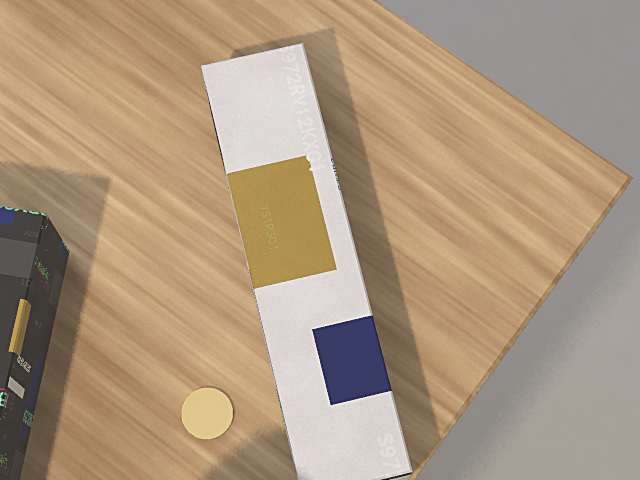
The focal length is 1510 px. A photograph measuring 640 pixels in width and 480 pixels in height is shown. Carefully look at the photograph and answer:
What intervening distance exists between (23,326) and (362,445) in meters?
0.139

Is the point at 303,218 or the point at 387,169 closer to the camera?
the point at 303,218

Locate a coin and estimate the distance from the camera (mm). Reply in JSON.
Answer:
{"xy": [207, 413], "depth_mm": 628}

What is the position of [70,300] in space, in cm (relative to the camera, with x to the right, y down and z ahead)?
(-10.6, 2.6, 64.2)

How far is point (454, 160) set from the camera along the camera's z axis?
0.659 metres

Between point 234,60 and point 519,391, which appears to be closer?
point 234,60

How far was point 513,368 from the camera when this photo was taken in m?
1.436

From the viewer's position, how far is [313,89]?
627 millimetres

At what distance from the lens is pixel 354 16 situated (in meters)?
0.676

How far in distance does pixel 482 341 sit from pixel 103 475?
16.8 cm

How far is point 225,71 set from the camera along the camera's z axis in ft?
2.063

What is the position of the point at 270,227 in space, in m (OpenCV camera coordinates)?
(-0.020, -0.005, 0.612)

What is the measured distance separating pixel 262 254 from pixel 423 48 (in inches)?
5.15

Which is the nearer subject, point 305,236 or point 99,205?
point 305,236

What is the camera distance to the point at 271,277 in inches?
23.87

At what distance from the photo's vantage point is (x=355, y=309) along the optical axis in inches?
23.75

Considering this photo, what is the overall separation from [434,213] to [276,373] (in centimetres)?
10.8

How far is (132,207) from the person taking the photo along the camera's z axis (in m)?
0.653
